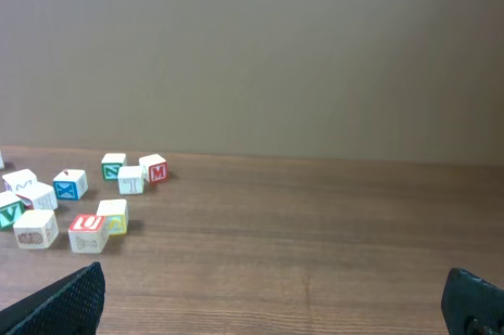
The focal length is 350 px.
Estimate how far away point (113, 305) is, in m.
0.319
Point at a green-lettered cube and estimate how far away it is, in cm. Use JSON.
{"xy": [2, 206], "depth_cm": 39.6}
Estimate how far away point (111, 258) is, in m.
0.375
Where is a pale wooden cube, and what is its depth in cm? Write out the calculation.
Position in the image: (36, 231)
Edges: (35, 210), (35, 248)
Size in the image = 248 - 210 = 38 px
Real size ≈ 4.1 cm
Depth = focal length * real size / size in the image = 350 * 4.1 / 38 = 37.8 cm
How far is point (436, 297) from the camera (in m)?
0.358
